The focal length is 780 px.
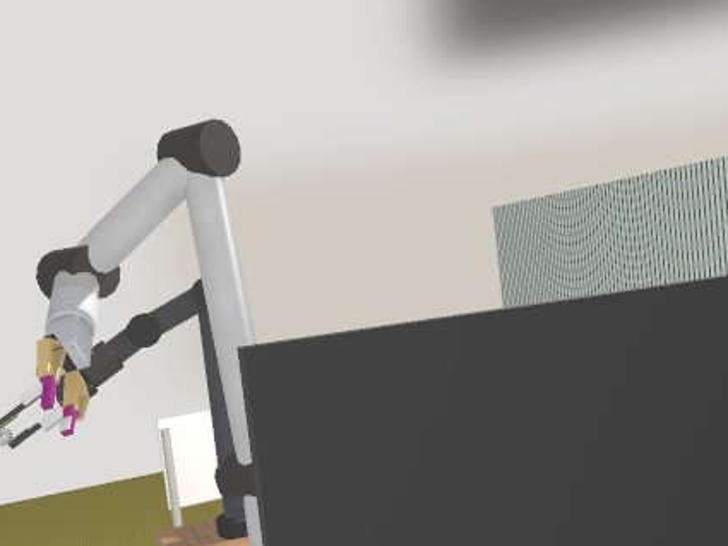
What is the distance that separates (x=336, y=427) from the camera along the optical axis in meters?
0.65

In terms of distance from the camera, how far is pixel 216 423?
1.47 m

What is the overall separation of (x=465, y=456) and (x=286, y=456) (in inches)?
6.62

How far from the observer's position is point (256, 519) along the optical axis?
112.7 centimetres

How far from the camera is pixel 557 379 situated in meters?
0.73

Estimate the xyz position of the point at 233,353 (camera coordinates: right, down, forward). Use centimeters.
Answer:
(-18.6, 11.6, 111.1)

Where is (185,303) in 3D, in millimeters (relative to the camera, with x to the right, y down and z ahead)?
(-334, 60, 1466)

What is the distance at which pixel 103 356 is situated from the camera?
56.30 inches

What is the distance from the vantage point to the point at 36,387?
4.672 feet

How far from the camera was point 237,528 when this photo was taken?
57.10 inches

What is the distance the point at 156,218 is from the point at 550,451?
0.66 meters

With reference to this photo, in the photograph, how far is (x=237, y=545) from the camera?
141.5cm

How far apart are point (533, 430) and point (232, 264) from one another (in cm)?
54.4

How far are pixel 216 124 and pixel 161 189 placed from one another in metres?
0.12

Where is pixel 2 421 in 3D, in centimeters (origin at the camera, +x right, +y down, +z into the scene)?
(-64.7, 26.9, 139.8)

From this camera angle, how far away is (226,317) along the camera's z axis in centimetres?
110.7
